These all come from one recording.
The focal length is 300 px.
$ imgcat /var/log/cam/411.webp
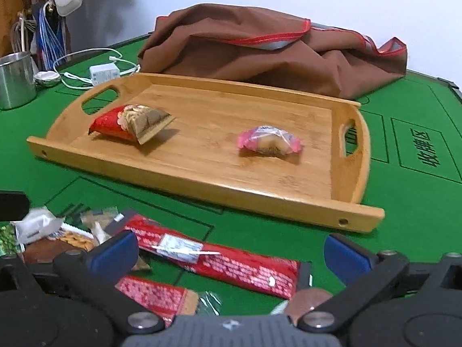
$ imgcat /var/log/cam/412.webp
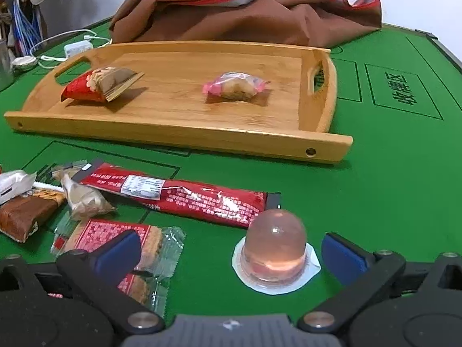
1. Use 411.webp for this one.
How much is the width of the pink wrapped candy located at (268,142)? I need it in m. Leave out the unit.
0.03
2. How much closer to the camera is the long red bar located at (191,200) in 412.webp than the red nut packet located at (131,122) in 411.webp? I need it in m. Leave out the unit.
0.11
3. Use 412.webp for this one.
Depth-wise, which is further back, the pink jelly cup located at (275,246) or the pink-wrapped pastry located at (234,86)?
pink-wrapped pastry
